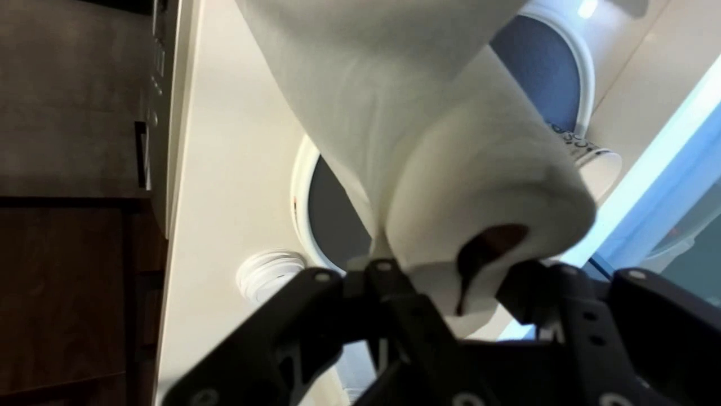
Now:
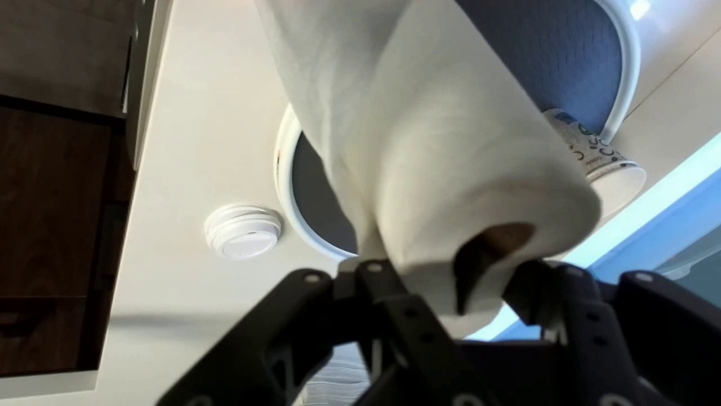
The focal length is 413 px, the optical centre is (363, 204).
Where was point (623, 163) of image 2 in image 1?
[598, 152]
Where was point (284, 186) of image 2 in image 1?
[303, 227]
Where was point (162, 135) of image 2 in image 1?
[192, 201]
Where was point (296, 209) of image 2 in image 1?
[315, 245]
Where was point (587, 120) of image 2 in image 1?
[559, 120]
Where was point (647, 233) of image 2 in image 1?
[640, 211]
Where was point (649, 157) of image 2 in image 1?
[619, 144]
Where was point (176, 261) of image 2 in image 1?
[213, 316]
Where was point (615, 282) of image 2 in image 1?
on the gripper
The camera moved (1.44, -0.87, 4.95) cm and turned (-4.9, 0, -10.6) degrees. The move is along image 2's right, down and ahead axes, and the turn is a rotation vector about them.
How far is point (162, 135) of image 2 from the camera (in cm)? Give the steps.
Match in image 1: (192, 201)
Lens distortion: small
Corrected for the turn = (192, 201) rotated by (4.9, 0, 10.6) degrees = (197, 134)
Disparity in x = 197 - 162 = 35 px
Pixels from centre = 197 - 363 = -166 px
Depth = (focal length · move right - pixels from centre · move ahead) / disparity = (413 · 1.44 - (-166) · 4.95) / 35 = (594.72 - (-821.7)) / 35 = 1416.42 / 35 = 40.5 cm
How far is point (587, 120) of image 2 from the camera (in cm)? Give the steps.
Match in image 1: (559, 120)
Lens distortion: small
Corrected for the turn = (559, 120) rotated by (4.9, 0, 10.6) degrees = (578, 121)
Disparity in x = 578 - 587 = -9 px, too small to triangulate
Depth ≈ 53.5 cm
